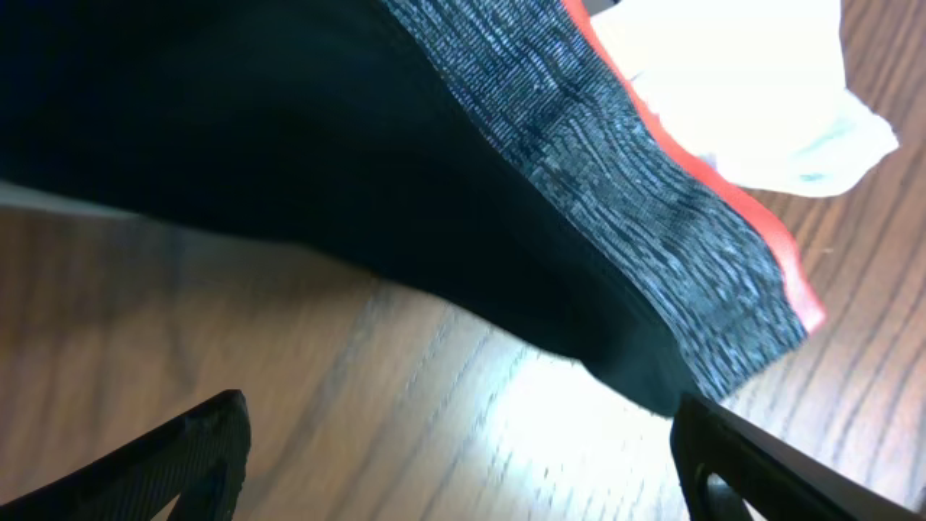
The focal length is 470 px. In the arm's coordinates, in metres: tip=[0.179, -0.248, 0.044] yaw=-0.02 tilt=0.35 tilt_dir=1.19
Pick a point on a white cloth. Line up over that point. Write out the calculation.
White cloth: at (728, 62)
Where the gripper would land: (436, 349)
Error right in the image ≈ 0.081 m
Error up in the image ≈ 0.087 m
Image right, in the arm's axes = (cos(yaw), sin(yaw)) = (cos(-0.02), sin(-0.02)) = (1.000, -0.020)
Image up, in the arm's axes = (-sin(yaw), cos(yaw)) = (0.020, 1.000)
Move = error right × image right + error up × image up = 0.081 × (1.000, -0.020) + 0.087 × (0.020, 1.000) = (0.083, 0.085) m
Target = tip + move = (0.179, -0.248) + (0.083, 0.085) = (0.262, -0.163) m
Length of the move = √(0.083² + 0.085²) = 0.119 m
Lined up to begin with (within 0.02 m)? 0.119 ≥ 0.02, so no
